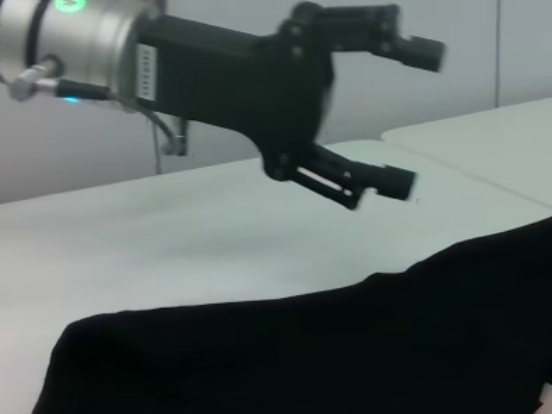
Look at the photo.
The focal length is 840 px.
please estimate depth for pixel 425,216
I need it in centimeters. 64.3 cm
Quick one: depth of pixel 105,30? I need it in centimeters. 47.1 cm
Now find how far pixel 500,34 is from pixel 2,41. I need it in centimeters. 62.9 cm
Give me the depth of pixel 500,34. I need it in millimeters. 947 mm
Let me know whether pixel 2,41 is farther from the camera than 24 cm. yes
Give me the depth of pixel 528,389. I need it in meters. 0.399 m
